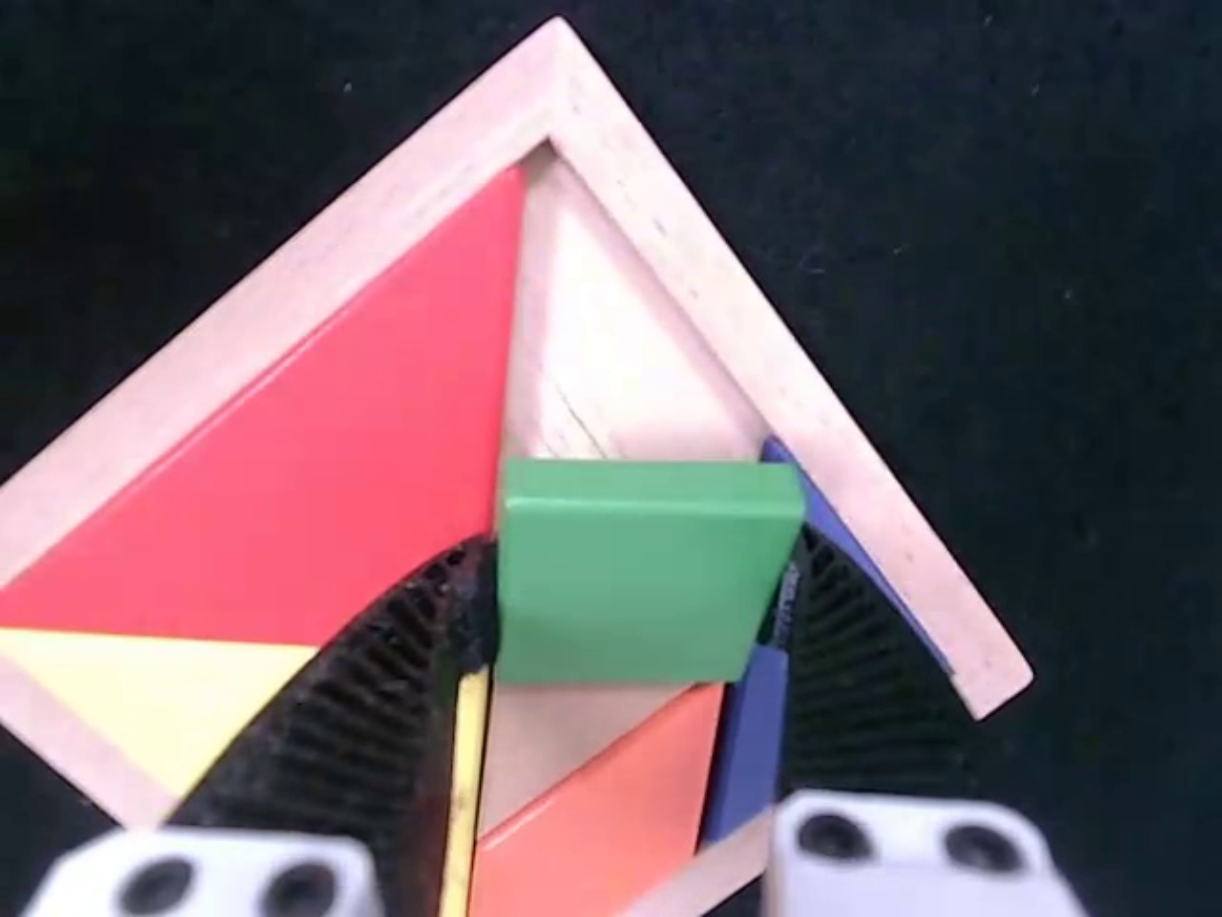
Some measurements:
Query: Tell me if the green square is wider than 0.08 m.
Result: Nope.
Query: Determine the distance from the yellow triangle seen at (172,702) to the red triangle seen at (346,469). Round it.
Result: 0.04 m.
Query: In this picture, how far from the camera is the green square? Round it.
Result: 0.12 m.
